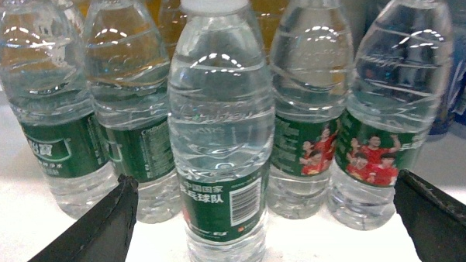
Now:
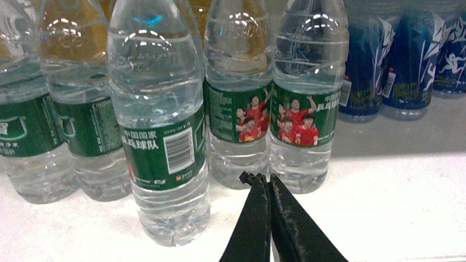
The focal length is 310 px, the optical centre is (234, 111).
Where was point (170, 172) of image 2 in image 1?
[232, 224]
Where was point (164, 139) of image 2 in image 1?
[231, 193]
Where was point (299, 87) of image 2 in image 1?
[382, 121]
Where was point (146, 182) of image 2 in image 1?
[205, 232]
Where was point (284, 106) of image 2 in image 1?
[359, 141]
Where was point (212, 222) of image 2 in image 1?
[265, 259]
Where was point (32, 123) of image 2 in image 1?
[76, 145]
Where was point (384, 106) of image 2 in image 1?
[457, 124]
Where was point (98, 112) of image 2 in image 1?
[147, 138]
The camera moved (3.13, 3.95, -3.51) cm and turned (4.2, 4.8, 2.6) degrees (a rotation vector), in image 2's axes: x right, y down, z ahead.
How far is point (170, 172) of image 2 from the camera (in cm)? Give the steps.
Match in image 1: (232, 224)
Lens distortion: small
Without the rotation = (232, 224) rotated by (-4.2, -4.8, -2.6) degrees = (211, 252)
Parallax in y = 252 - 172 = 80 px
Pixels from centre = 252 - 111 = 141 px
Depth = (focal length × move down - pixels from centre × move ahead) / parallax = (310 × 3.95 - 141 × (-3.51)) / 80 = (1224.5 - (-494.91)) / 80 = 1719.41 / 80 = 21.5 cm
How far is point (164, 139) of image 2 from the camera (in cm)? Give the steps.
Match in image 1: (231, 193)
Lens distortion: small
Without the rotation = (231, 193) rotated by (-4.2, -4.8, -2.6) degrees = (209, 219)
Parallax in y = 219 - 139 = 80 px
Pixels from centre = 219 - 111 = 108 px
Depth = (focal length × move down - pixels from centre × move ahead) / parallax = (310 × 3.95 - 108 × (-3.51)) / 80 = (1224.5 - (-379.08)) / 80 = 1603.58 / 80 = 20.0 cm
